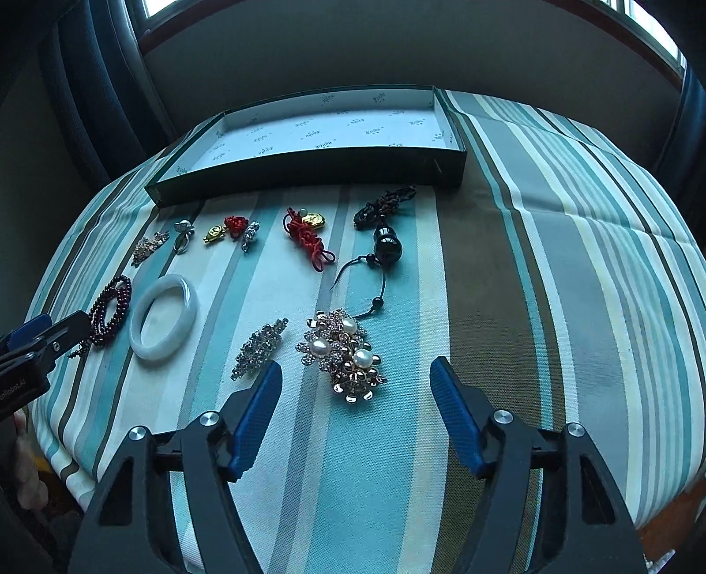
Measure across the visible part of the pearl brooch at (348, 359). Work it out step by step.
Physical span ≈ 4.9 cm
Edges: (306, 321), (377, 385)
Span in the image = √((377 - 306)² + (385 - 321)²) = 96 px
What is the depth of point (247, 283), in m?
0.171
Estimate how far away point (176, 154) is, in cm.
26.0
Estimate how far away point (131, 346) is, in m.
0.154
